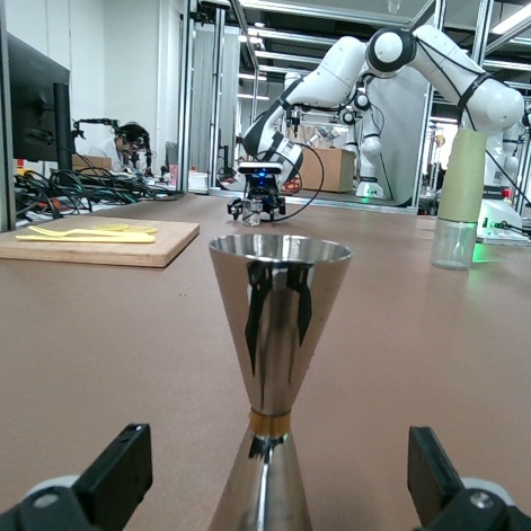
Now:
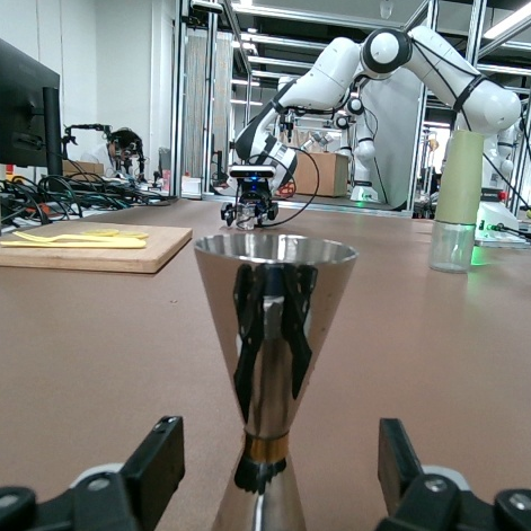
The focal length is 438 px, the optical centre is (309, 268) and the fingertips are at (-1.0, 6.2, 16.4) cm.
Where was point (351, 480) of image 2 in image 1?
[349, 461]
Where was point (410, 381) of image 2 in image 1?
[410, 373]
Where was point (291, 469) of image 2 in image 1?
[293, 445]
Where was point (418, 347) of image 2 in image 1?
[418, 341]
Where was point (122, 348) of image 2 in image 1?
[134, 338]
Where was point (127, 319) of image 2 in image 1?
[139, 311]
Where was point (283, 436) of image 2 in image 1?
[285, 415]
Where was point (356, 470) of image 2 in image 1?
[355, 453]
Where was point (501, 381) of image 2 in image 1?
[496, 375]
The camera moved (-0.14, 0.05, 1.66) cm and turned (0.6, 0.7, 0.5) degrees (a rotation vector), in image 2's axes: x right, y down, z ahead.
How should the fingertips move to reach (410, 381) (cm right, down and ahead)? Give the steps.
Match in image 1: (410, 373)
Lens distortion: small
Without the rotation = (410, 373) rotated by (-0.6, -0.7, -0.5) degrees = (406, 377)
Shift in x = 406 - 410 = -4 px, too small to triangulate
Estimated depth: about 31.1 cm
Right of the camera = (x - centre x) * depth / focal length = (410 - 309) * 31.1 / 438 = 7.2 cm
Down from the camera = (y - centre y) * depth / focal length = (381 - 268) * 31.1 / 438 = 8.0 cm
Offset = (right, down, depth) - fingertips = (7.2, 8.0, 31.1) - (-1.0, 6.2, 16.4) = (8.2, 1.8, 14.7) cm
Between the fingers? no
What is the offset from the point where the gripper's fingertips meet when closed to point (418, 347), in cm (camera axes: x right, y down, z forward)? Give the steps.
Match in image 1: (418, 341)
Lens distortion: small
Without the rotation = (418, 341) rotated by (-0.6, -0.7, -0.5) degrees = (413, 345)
Shift in x = 413 - 418 = -5 px, too small to triangulate
Estimated depth: about 37.8 cm
Right of the camera = (x - centre x) * depth / focal length = (418 - 309) * 37.8 / 438 = 9.4 cm
Down from the camera = (y - centre y) * depth / focal length = (347 - 268) * 37.8 / 438 = 6.8 cm
Offset = (right, down, depth) - fingertips = (9.4, 6.8, 37.8) - (-1.0, 6.2, 16.4) = (10.4, 0.6, 21.4) cm
Between the fingers? no
